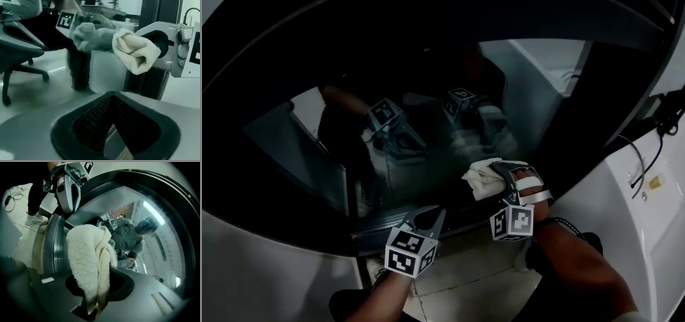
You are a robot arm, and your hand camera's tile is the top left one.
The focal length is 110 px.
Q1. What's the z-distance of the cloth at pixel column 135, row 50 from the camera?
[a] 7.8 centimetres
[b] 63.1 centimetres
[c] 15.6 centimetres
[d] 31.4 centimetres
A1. c

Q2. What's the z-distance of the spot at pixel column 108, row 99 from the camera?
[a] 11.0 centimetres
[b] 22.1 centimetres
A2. a

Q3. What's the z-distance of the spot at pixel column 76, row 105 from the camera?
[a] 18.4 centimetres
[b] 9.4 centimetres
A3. b

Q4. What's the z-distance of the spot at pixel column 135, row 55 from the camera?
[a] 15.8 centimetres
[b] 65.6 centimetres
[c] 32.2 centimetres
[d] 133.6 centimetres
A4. a

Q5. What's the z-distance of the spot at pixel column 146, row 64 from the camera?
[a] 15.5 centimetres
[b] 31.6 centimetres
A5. a

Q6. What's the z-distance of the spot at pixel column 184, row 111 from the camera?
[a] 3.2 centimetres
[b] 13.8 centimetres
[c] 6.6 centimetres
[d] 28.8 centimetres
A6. c

